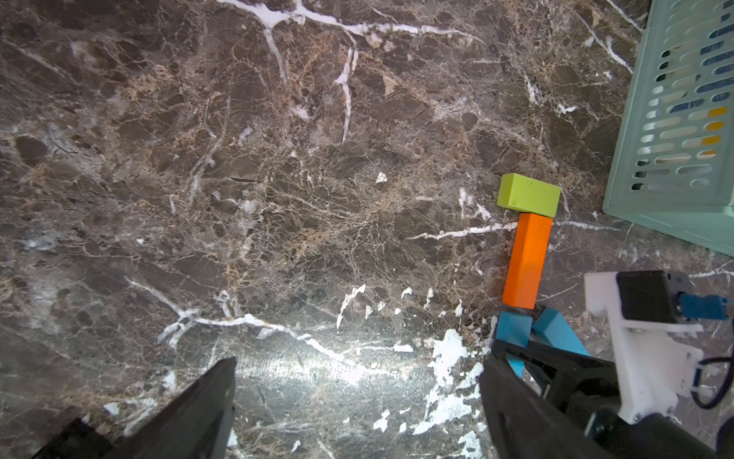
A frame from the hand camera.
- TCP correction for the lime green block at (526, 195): 0.163 m right, 0.003 m up
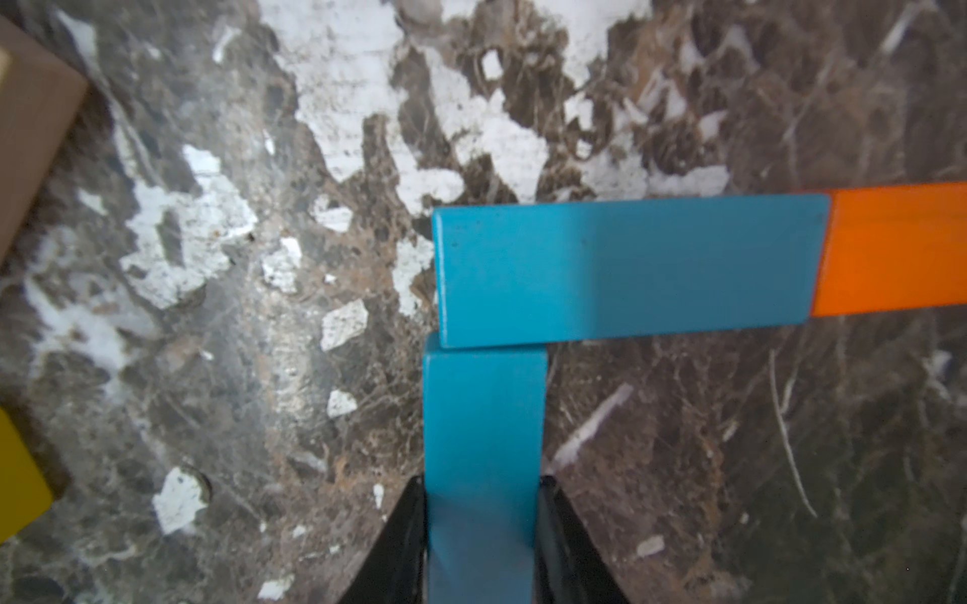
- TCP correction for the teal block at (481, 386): 0.000 m left, 0.038 m up
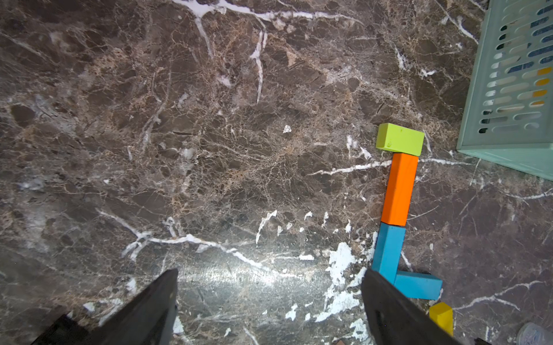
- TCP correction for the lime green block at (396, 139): 0.161 m right, 0.012 m up
